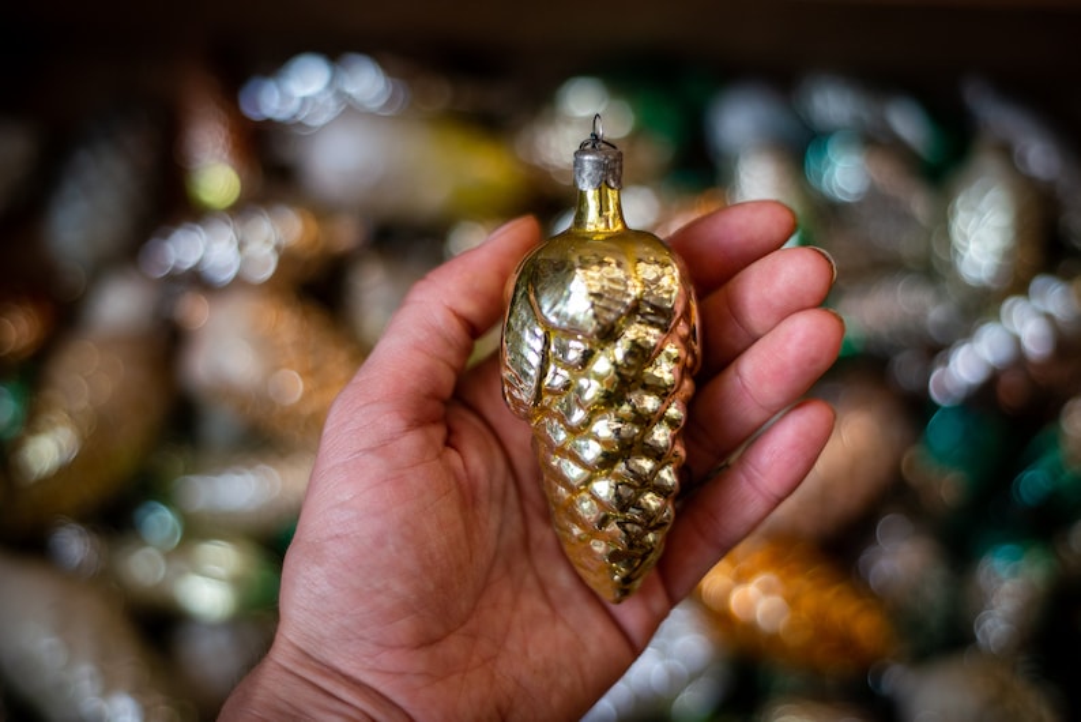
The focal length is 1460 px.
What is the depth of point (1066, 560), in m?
0.449
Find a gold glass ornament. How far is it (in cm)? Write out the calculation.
Location: (603, 376)
Edges: (595, 123), (616, 601)
Size in the image = sqrt((616 - 595)**2 + (601 - 123)**2) = 478 px
True size ~ 9.9 cm
Distance from the camera = focal length * true size / size in the image = 1460 * 9.9 / 478 = 30.2 cm
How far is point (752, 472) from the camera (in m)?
0.334
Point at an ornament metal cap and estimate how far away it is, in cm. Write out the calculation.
Location: (598, 161)
Edges: (597, 115), (599, 187)
Size in the image = sqrt((599 - 597)**2 + (187 - 115)**2) = 72 px
True size ~ 1.5 cm
Distance from the camera = focal length * true size / size in the image = 1460 * 1.5 / 72 = 30.4 cm
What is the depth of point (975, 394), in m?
0.452
